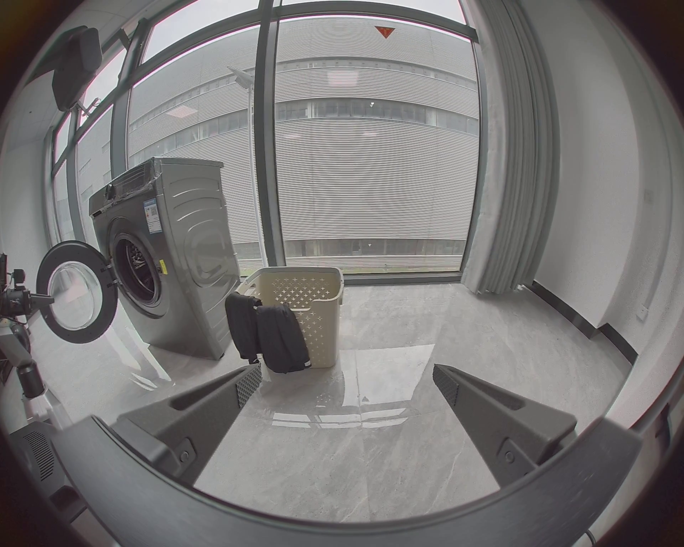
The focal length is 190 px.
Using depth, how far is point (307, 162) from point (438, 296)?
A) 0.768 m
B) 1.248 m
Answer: B
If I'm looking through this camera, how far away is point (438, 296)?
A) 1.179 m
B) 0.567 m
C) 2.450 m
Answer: A
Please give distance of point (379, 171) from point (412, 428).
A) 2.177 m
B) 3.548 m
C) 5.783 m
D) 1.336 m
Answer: D
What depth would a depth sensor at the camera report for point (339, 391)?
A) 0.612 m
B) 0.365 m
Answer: A
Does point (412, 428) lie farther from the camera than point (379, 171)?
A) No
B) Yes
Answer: A
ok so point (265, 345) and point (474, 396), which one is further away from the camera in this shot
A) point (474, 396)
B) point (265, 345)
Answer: B
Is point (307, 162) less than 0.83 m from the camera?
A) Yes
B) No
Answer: B
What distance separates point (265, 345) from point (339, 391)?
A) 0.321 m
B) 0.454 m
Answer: A
